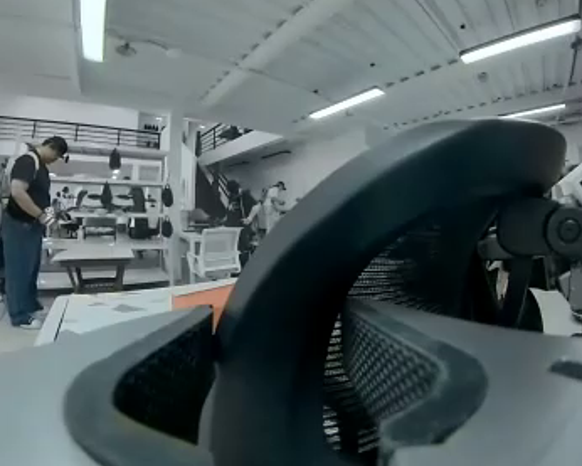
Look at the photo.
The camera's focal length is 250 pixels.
Find the distance between pixel (273, 39) and the camera. Report lengths in feet. Tell me briefly.
=> The camera is 6.6 ft from pixel (273, 39).
I need the actual distance from pixel (81, 79) to pixel (377, 24), not the on-screen one. Report lengths in feet. Tell me briefly.
=> That's roughly 12.5 ft.
Along the viewing direction, how far away is pixel (308, 101), in feet? Tell me briefly.
=> Roughly 12.6 ft.
